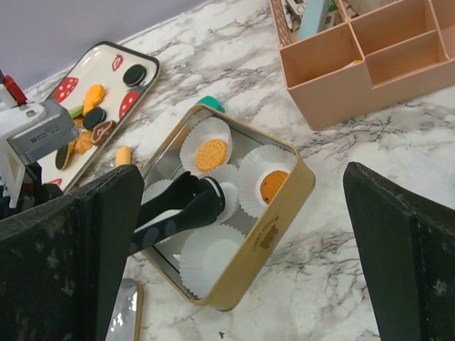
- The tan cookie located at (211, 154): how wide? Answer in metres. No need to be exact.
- Roughly 0.05 m.
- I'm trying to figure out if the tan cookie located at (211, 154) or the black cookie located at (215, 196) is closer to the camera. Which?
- The black cookie.
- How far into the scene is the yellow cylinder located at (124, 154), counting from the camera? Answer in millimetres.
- Roughly 540 mm.
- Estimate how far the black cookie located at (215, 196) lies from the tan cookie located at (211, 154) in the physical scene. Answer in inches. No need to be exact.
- Roughly 4 in.
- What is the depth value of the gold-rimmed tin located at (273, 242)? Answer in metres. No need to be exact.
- Roughly 0.38 m.
